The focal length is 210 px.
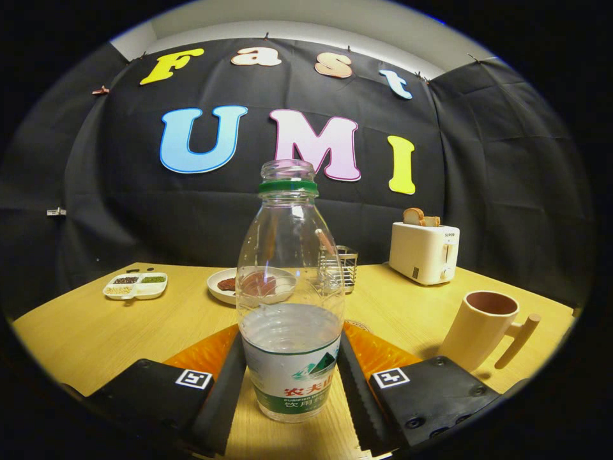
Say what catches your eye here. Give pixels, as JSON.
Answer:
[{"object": "clear plastic bottle", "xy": [290, 301]}, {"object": "wooden table", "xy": [92, 332]}, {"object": "beige cup", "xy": [480, 327]}, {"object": "wire holder", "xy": [346, 264]}]

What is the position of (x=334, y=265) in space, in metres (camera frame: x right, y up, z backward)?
(0.014, -0.020, -0.104)

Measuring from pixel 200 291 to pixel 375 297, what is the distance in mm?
377

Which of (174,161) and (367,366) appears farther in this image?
(174,161)

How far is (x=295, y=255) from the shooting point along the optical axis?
96 mm

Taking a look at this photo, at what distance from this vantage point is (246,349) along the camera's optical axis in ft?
0.318

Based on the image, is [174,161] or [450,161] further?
[450,161]

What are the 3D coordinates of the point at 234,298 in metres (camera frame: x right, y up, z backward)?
(-0.128, -0.141, -0.341)

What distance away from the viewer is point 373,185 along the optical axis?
0.749 m

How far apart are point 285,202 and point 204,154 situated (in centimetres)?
61.4

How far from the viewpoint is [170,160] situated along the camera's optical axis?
534 millimetres

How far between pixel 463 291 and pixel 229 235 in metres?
0.688

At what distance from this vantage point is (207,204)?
582 mm

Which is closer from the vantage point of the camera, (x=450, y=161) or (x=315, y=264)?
(x=315, y=264)

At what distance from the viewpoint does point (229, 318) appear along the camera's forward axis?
11.83 inches

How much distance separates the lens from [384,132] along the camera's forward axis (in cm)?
76.3

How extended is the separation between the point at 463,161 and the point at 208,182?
3.954 ft

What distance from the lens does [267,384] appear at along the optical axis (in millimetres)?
91
